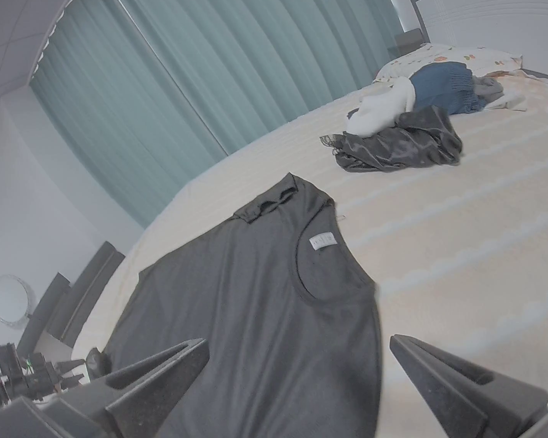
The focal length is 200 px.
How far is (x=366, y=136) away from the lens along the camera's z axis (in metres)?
0.347

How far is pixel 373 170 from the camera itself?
0.317 m

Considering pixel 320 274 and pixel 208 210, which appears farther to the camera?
pixel 208 210

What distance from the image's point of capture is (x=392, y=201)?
244 millimetres

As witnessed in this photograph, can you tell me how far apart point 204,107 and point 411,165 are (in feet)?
5.567

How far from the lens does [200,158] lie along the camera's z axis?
180.1 centimetres

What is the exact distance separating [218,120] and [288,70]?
0.681 meters

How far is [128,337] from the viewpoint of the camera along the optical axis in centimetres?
34.7

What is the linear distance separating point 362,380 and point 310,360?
5.1cm

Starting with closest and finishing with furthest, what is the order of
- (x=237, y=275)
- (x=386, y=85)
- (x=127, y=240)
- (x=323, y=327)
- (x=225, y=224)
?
1. (x=323, y=327)
2. (x=237, y=275)
3. (x=225, y=224)
4. (x=386, y=85)
5. (x=127, y=240)

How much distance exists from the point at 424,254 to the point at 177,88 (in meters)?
1.928

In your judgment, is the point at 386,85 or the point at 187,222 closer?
the point at 187,222

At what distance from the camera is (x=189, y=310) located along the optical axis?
302 millimetres

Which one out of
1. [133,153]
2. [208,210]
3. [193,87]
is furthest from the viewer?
[133,153]

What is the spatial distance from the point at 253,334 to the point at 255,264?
112 millimetres

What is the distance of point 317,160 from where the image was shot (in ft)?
1.582

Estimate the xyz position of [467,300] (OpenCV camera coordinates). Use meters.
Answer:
(0.159, 0.063, 0.110)

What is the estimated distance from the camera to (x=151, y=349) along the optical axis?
10.86 inches

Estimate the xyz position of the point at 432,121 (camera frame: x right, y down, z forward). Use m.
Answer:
(0.236, -0.157, 0.234)

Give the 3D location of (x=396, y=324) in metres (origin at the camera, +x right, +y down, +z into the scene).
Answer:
(0.103, 0.088, 0.134)

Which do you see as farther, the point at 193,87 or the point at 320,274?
the point at 193,87

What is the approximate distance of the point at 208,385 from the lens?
0.569ft

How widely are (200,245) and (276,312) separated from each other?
0.316 metres
